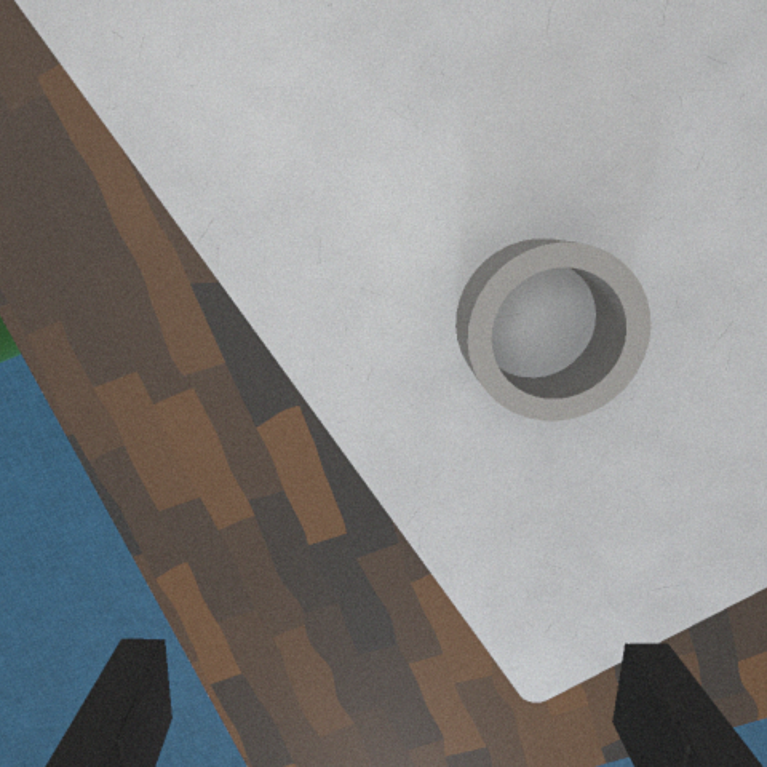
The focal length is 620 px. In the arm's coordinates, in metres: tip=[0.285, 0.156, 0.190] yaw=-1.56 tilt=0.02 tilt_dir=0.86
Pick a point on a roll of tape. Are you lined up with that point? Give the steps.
Roll of tape: at (603, 350)
Spot straight below the gripper: (374, 373)
Error right in the image: about 0.138 m
Error up in the image: about 0.023 m
Image right, in the arm's axes = (cos(yaw), sin(yaw)) = (cos(-1.56), sin(-1.56)) = (0.011, -1.000)
Image up, in the arm's axes = (-sin(yaw), cos(yaw)) = (1.000, 0.011)
Move = error right * image right + error up * image up = 0.138 * (0.011, -1.000) + 0.023 * (1.000, 0.011) = (0.025, -0.138) m
Goal = tip + move = (0.285, 0.156) + (0.025, -0.138) = (0.310, 0.018) m
Distance to move = sqrt(0.025^2 + (-0.138)^2) = 0.140 m
Lined up (within 0.02 m)? 0.140 >= 0.02, so no
